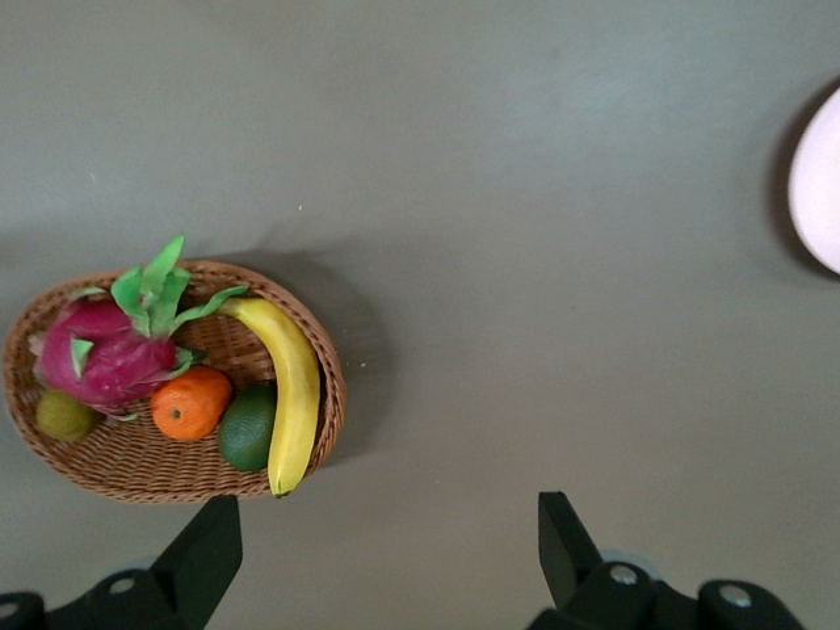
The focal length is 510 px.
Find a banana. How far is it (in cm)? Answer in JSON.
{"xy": [290, 348], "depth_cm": 47.8}
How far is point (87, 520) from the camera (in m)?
0.619
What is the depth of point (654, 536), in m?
0.564
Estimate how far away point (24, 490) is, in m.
0.614
